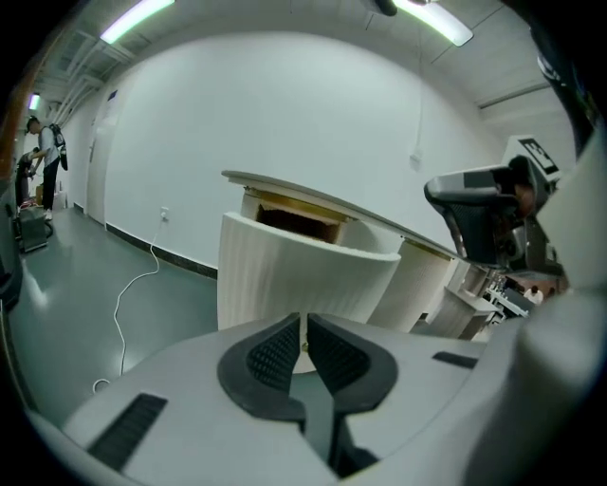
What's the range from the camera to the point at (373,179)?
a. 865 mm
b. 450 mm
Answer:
a. 865 mm
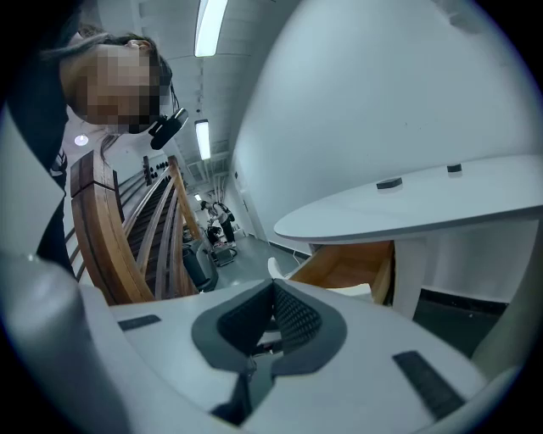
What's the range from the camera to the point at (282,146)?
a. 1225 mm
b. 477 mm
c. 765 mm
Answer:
a. 1225 mm
